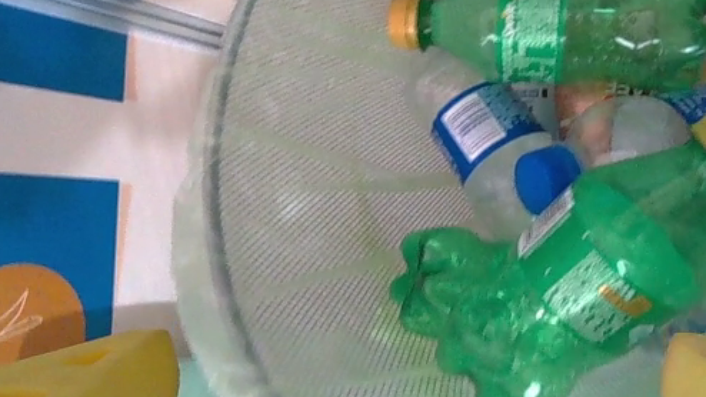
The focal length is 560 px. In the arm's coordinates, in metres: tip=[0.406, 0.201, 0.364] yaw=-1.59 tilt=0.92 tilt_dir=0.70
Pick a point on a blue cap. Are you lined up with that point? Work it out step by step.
Blue cap: at (546, 172)
Where the gripper would land, going straight down: (659, 309)
Offset right in the picture ≈ -0.050 m
Offset up in the picture ≈ 0.053 m
Picture right, in the arm's axes = (cos(yaw), sin(yaw)) = (cos(-1.59), sin(-1.59)) = (-0.019, -1.000)
Picture up, in the arm's axes = (-sin(yaw), cos(yaw)) = (1.000, -0.019)
Move = offset right × picture right + offset up × picture up = -0.050 × (-0.019, -1.000) + 0.053 × (1.000, -0.019) = (0.054, 0.049) m
Target = tip + move = (0.406, 0.201) + (0.054, 0.049) = (0.460, 0.250) m
Distance to move = √(0.054² + 0.049²) = 0.073 m
Lined up (within 0.02 m)? 0.073 ≥ 0.02, so no
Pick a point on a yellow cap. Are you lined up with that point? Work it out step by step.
Yellow cap: at (403, 7)
Where the gripper would land, going straight down: (659, 309)
Offset right in the picture ≈ -0.127 m
Offset up in the picture ≈ 0.149 m
Picture right, in the arm's axes = (cos(yaw), sin(yaw)) = (cos(-1.59), sin(-1.59)) = (-0.019, -1.000)
Picture up, in the arm's axes = (-sin(yaw), cos(yaw)) = (1.000, -0.019)
Move = offset right × picture right + offset up × picture up = -0.127 × (-0.019, -1.000) + 0.149 × (1.000, -0.019) = (0.151, 0.124) m
Target = tip + move = (0.406, 0.201) + (0.151, 0.124) = (0.557, 0.325) m
Distance to move = √(0.151² + 0.124²) = 0.195 m
Lined up (within 0.02 m)? 0.195 ≥ 0.02, so no
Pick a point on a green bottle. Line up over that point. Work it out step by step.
Green bottle: at (526, 23)
Where the gripper would land, going straight down: (659, 309)
Offset right in the picture ≈ -0.061 m
Offset up in the picture ≈ 0.127 m
Picture right, in the arm's axes = (cos(yaw), sin(yaw)) = (cos(-1.59), sin(-1.59)) = (-0.019, -1.000)
Picture up, in the arm's axes = (-sin(yaw), cos(yaw)) = (1.000, -0.019)
Move = offset right × picture right + offset up × picture up = -0.061 × (-0.019, -1.000) + 0.127 × (1.000, -0.019) = (0.128, 0.059) m
Target = tip + move = (0.406, 0.201) + (0.128, 0.059) = (0.534, 0.260) m
Distance to move = √(0.128² + 0.059²) = 0.141 m
Lined up before moving (within 0.02 m)? 0.141 ≥ 0.02, so no
